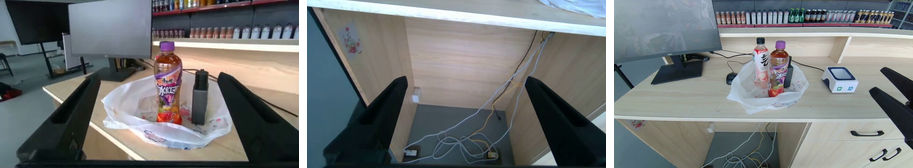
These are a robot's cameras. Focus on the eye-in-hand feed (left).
**How wide does the hand have to open to take the box at <200, 97>? Measure in millimeters. No need to be exact.**
About 36 mm.

**What's the overall length of the box at <200, 97>? Measure in millimeters. No need to be exact.**
About 148 mm.

**Report the point-to-point distance between the tea bottle at <169, 86> and the bag at <135, 109>. Measure in millimeters. No need to be exact.**
About 191 mm.

**Out of the tea bottle at <169, 86> and the bag at <135, 109>, which is closer in?**
The tea bottle.

